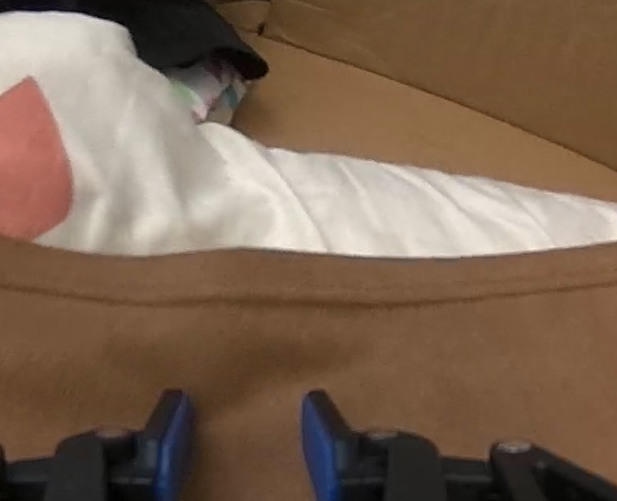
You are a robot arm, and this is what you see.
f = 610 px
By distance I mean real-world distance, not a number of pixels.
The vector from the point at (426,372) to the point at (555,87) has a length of 26 centimetres.
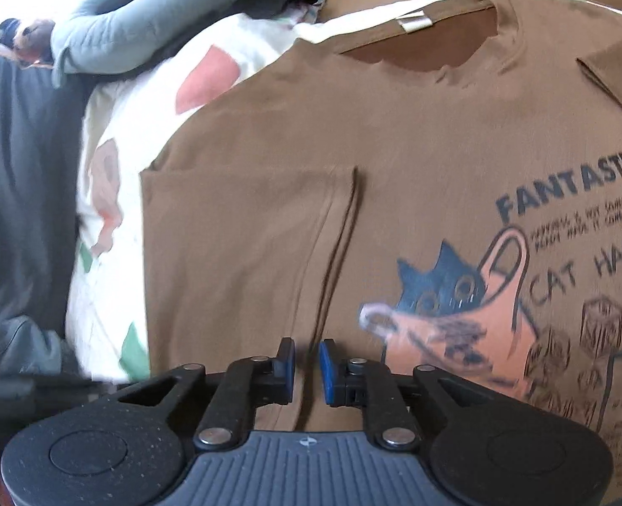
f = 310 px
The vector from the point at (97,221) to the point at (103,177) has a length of 6 centimetres.
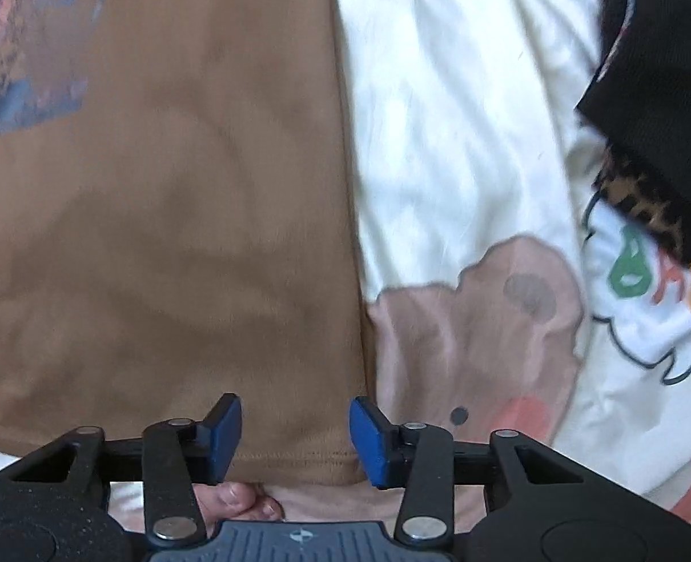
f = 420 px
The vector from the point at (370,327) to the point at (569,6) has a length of 23 centimetres.
